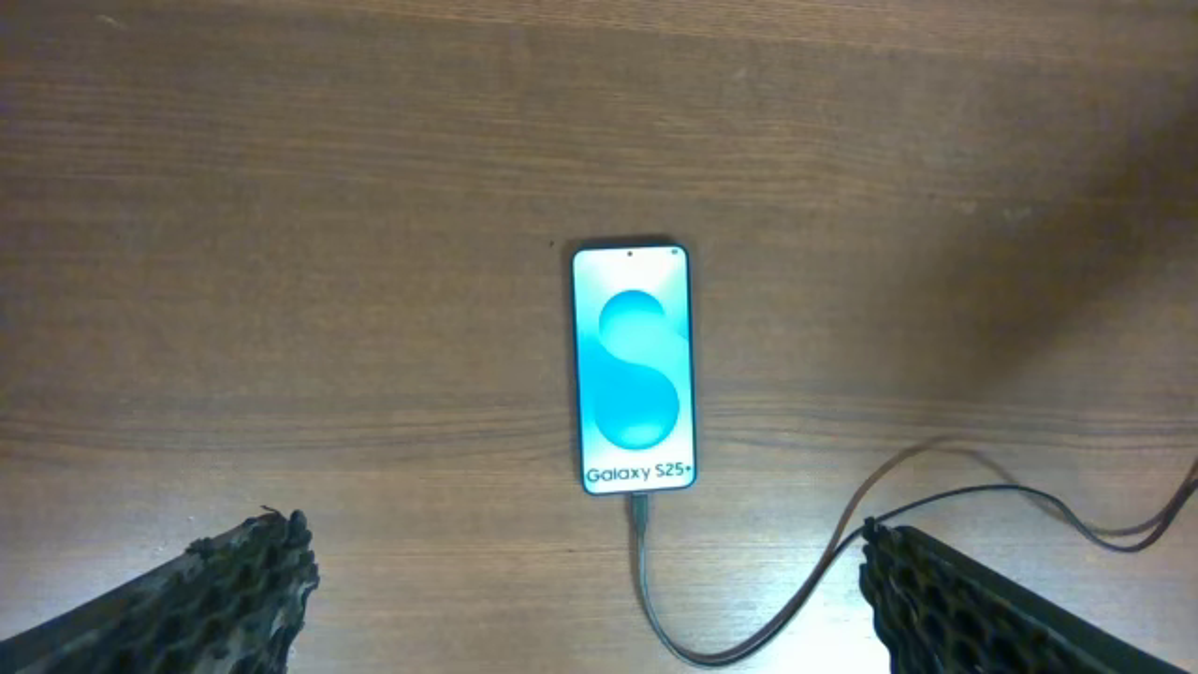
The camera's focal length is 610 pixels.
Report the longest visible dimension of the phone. Roughly 157 mm at its longest.
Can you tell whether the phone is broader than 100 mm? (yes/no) no
